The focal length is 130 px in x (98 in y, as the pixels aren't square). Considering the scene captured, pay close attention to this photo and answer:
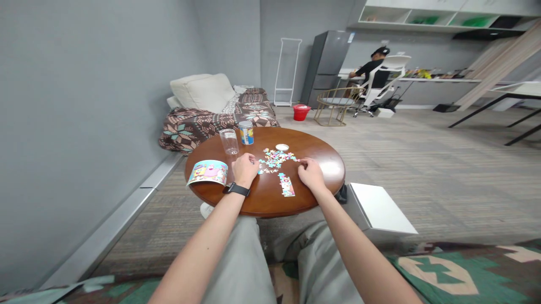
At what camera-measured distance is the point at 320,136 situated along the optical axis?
189.2 cm

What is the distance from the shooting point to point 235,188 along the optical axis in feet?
1.055

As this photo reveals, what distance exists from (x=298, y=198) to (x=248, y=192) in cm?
13.6

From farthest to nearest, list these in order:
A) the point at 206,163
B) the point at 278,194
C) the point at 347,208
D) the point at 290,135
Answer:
the point at 347,208 → the point at 290,135 → the point at 206,163 → the point at 278,194

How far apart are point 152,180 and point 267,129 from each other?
104.9cm

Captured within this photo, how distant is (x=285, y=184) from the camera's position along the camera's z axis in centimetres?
38.9

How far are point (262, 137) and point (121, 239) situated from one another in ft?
3.494

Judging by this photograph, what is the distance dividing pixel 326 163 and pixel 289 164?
13.6cm

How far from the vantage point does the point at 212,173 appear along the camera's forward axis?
0.371 metres

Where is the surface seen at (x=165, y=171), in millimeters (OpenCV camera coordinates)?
(-875, 209, 1121)

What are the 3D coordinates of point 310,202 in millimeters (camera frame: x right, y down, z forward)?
(111, 171, 340)

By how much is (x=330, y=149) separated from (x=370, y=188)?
63.9 centimetres

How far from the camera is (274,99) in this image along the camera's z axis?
3189mm

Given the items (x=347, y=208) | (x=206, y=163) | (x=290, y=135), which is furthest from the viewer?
(x=347, y=208)

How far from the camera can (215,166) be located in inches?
15.79

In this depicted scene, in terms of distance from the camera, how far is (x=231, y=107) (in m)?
1.678

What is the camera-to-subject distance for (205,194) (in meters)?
0.352

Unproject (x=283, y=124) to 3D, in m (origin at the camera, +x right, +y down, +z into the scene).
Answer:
(0.260, -0.631, 2.240)

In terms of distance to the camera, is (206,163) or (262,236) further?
(262,236)

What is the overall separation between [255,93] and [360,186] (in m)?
2.589

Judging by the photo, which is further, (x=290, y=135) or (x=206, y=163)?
(x=290, y=135)

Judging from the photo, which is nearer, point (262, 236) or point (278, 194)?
point (278, 194)

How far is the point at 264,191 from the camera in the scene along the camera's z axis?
37.1 centimetres
